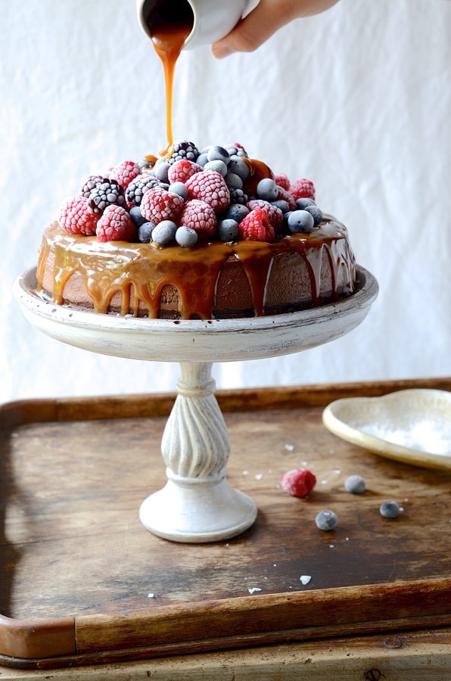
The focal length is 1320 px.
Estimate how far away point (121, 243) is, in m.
0.848
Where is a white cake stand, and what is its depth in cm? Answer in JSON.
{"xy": [196, 400], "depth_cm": 95.0}
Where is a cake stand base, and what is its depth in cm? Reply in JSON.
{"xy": [197, 510], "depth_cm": 95.6}
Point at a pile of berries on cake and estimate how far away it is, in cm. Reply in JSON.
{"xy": [192, 200], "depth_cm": 84.4}
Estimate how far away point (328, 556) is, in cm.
91.2
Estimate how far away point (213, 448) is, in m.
0.948
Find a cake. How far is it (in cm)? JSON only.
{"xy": [196, 241], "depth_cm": 83.7}
